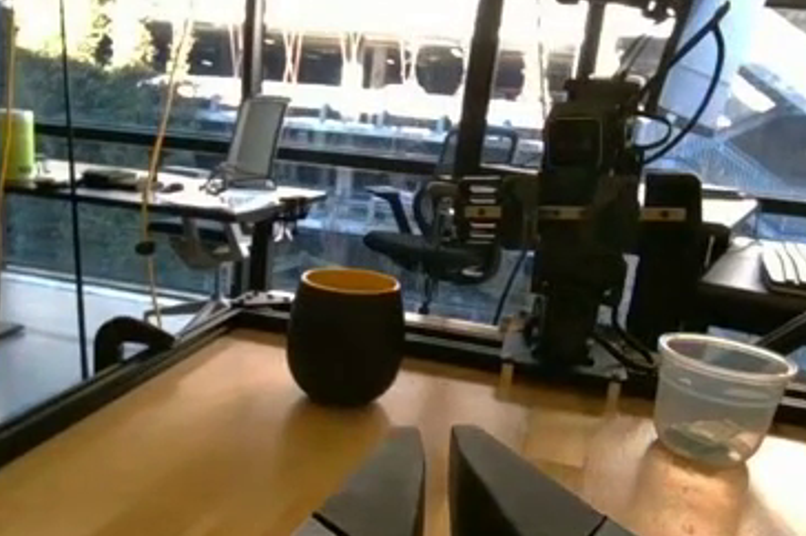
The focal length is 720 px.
Operator: Would the cup at 346,315 go between two walls 6 centimeters apart?
Robot: No
Operator: Depth of the cup at 346,315 from the viewer?
Robot: 59.3 centimeters
